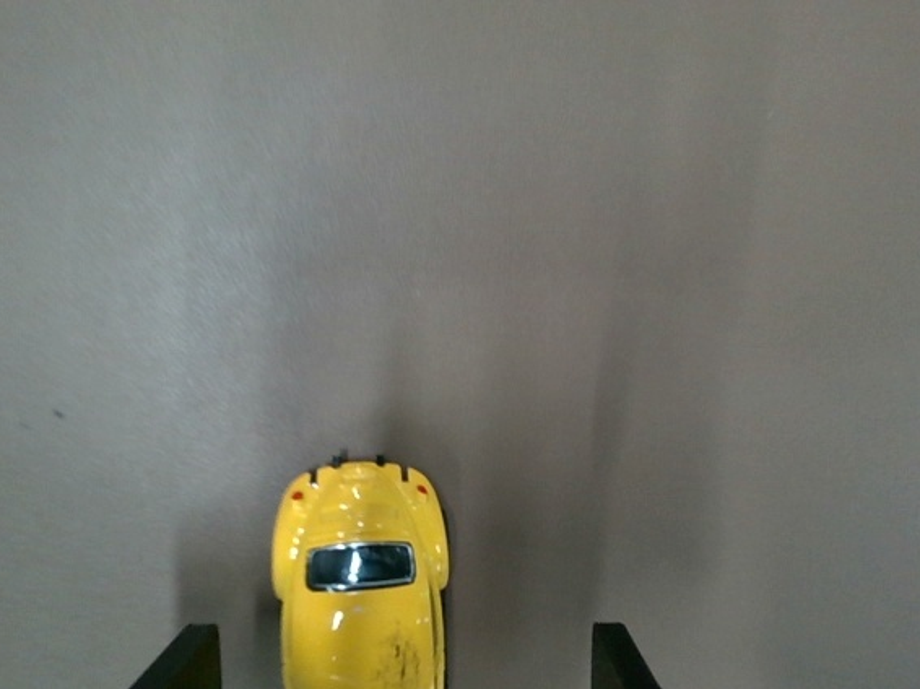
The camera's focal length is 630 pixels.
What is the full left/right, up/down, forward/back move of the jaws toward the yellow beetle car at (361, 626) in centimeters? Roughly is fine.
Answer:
1 to the left, then 1 up, then 2 back
